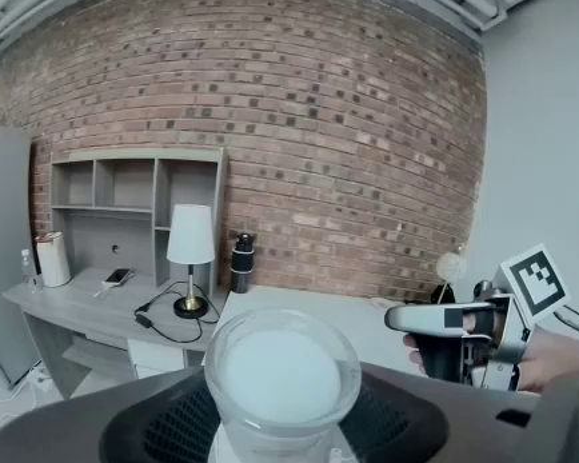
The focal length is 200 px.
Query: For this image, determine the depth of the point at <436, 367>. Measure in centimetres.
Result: 18.4 cm
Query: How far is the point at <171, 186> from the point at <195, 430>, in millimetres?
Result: 913 mm
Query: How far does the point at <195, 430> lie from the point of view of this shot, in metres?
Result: 0.050 m
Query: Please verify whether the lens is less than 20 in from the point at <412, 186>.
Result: no
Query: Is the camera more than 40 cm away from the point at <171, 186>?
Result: yes
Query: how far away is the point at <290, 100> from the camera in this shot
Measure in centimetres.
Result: 86.4 cm
